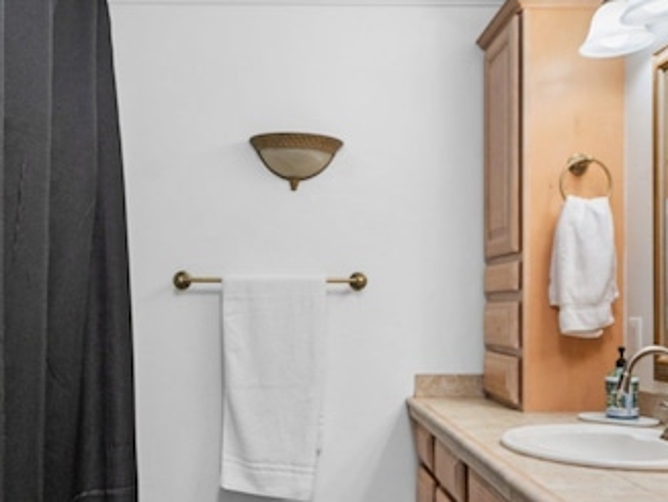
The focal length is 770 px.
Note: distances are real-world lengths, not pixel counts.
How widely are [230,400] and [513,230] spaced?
3.58 feet

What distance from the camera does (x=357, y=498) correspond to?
8.74ft

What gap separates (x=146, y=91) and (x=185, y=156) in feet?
0.86

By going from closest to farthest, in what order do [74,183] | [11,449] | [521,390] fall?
1. [11,449]
2. [74,183]
3. [521,390]

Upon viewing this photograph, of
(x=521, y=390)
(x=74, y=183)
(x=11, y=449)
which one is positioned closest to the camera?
(x=11, y=449)

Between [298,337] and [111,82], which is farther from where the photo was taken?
[298,337]

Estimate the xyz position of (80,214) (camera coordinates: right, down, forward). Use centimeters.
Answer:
(-62, -9, 188)

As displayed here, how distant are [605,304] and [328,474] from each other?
110 centimetres

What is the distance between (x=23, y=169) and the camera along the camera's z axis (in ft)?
5.01

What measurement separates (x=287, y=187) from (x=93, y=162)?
0.88 metres

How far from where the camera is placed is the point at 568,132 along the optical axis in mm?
2447

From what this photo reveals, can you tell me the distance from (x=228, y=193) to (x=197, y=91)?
1.22 ft

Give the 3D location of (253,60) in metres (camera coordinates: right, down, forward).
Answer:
(-0.28, -0.66, 2.74)

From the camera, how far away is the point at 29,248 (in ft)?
5.02

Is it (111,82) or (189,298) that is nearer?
(111,82)

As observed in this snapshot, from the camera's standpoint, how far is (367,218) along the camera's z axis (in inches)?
107

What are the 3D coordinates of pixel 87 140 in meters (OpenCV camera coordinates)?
(-0.61, -0.27, 1.92)

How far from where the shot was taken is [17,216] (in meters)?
1.49

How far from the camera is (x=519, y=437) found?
187 cm

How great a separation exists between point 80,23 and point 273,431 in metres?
1.41

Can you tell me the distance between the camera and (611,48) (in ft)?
7.00

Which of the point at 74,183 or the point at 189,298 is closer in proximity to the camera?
the point at 74,183

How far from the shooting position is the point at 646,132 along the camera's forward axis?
2310mm
